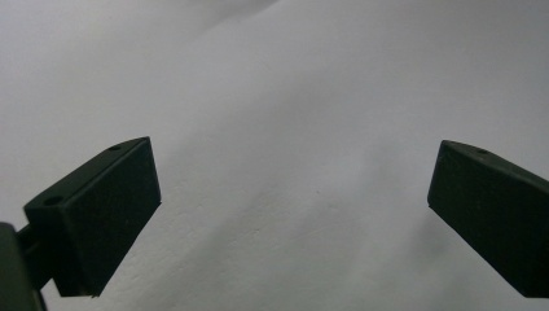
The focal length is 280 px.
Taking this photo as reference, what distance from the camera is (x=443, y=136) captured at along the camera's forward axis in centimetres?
13.8

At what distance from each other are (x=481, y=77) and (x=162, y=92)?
185mm

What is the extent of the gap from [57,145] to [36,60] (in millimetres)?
90

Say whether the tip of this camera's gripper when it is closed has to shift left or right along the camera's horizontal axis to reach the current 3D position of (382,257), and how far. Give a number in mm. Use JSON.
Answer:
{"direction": "right", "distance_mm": 35}

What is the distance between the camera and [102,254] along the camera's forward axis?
0.200ft

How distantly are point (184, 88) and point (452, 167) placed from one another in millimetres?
149

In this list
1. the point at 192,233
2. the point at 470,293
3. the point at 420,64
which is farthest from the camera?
the point at 420,64

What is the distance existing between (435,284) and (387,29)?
14.9 cm

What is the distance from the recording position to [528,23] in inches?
6.63

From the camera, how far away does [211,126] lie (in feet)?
0.517

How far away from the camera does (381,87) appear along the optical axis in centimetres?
15.7

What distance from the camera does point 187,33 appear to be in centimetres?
20.0

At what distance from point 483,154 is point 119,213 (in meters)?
0.095

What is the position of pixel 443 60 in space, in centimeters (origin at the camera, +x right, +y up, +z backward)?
(9.8, 5.5, -16.2)

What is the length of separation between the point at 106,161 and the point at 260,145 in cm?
8.8

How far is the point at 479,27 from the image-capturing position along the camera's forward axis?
0.561ft

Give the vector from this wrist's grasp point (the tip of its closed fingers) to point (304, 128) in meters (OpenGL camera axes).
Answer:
(0.006, 0.016, -0.038)

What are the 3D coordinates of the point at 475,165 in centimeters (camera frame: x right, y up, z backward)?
(5.3, -0.2, -7.3)

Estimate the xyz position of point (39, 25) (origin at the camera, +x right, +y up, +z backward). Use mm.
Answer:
(-192, 107, -228)

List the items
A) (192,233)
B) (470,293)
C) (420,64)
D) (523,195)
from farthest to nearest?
(420,64), (192,233), (470,293), (523,195)

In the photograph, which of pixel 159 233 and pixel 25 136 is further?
pixel 25 136

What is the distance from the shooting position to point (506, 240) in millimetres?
67

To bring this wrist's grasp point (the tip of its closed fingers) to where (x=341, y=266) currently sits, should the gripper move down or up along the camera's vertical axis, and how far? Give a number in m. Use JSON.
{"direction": "down", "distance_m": 0.044}

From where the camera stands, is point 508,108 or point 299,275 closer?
point 299,275

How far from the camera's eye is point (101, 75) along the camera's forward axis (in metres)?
0.189

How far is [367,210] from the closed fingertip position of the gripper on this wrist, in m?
0.041
